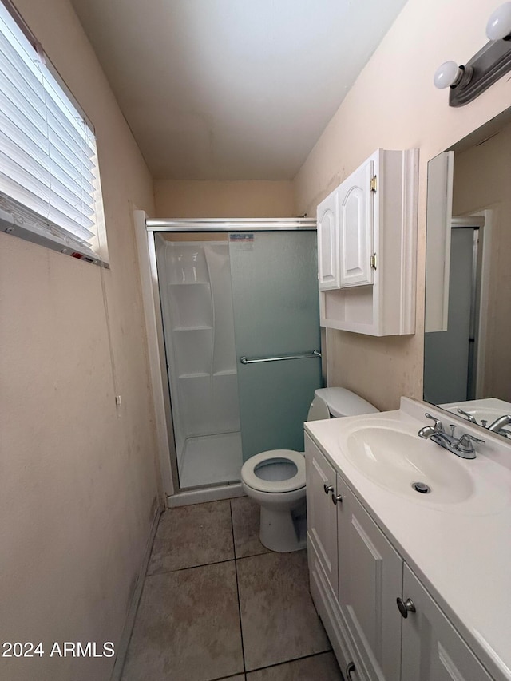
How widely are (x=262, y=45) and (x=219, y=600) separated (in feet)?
8.21

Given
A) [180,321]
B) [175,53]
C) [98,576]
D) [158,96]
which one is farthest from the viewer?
[180,321]

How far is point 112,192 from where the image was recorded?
1.30 meters

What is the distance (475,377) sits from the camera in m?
0.93

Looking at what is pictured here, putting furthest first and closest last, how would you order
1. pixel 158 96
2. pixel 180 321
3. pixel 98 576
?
pixel 180 321 > pixel 158 96 > pixel 98 576

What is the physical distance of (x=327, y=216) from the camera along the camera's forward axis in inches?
56.8

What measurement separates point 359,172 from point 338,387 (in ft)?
3.96

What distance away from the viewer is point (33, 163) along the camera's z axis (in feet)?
2.35

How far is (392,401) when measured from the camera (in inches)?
51.6

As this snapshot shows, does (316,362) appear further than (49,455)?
Yes

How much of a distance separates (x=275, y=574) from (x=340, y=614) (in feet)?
1.73

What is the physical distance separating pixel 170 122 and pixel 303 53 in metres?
0.82

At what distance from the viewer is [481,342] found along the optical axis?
0.89m

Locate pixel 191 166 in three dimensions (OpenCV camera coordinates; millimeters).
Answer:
(-501, -1356, 2076)

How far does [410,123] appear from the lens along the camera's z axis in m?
1.05

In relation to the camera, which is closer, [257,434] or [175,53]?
[175,53]

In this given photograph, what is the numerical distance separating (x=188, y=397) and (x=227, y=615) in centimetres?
168

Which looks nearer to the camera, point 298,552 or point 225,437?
point 298,552

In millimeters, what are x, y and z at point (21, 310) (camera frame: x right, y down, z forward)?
(-562, -73, 640)

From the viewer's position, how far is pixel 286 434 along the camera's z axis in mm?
2035

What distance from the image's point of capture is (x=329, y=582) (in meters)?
1.01

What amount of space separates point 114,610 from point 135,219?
6.16 feet

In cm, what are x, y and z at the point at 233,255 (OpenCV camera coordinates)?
(-15, -58, 180)
